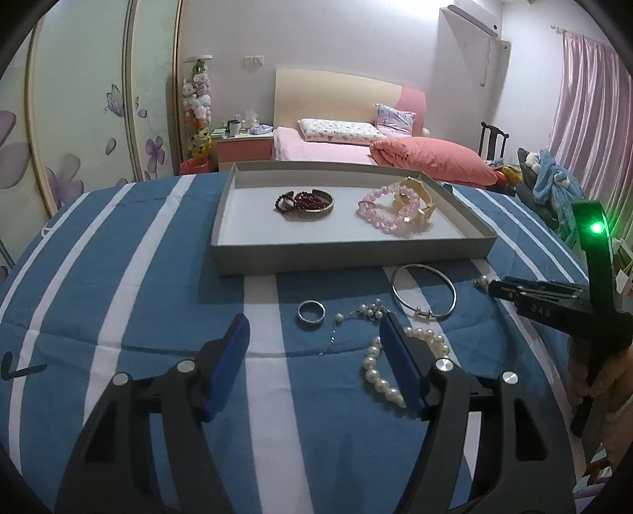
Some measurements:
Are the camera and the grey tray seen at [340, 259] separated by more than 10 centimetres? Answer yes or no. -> Yes
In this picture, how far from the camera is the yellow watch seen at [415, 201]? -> 28.9 centimetres
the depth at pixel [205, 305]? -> 17.9 centimetres
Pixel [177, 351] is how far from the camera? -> 14.4 centimetres
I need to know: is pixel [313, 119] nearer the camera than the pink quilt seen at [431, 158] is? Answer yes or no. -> No
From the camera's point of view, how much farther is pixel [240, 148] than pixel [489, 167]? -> 57.3 centimetres
